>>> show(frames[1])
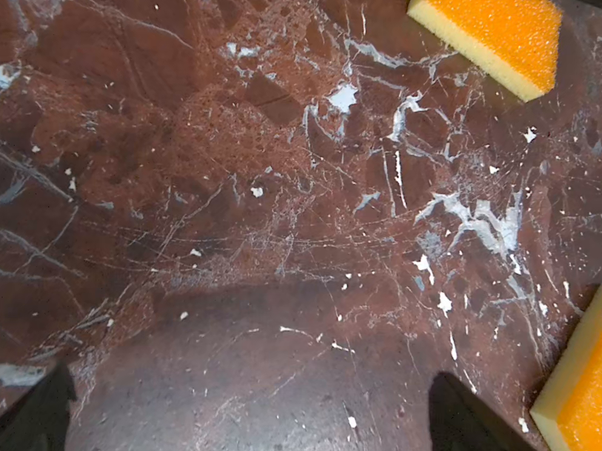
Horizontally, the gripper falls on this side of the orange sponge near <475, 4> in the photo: left
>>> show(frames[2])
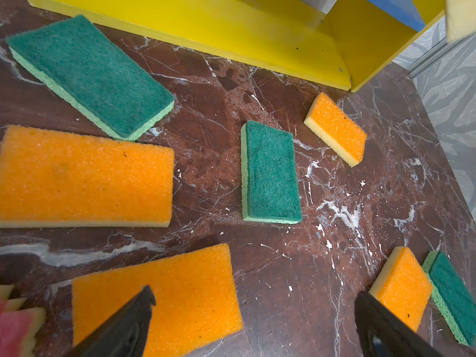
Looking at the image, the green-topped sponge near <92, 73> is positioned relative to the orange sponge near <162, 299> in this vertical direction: up.
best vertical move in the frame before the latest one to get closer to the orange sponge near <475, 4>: up
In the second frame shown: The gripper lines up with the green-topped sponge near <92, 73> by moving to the left.
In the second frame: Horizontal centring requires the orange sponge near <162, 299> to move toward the right.
